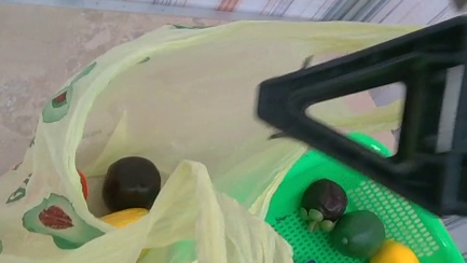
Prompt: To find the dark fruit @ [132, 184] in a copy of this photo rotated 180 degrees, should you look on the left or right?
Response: Right.

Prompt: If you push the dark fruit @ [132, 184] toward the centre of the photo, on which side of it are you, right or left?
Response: Left.

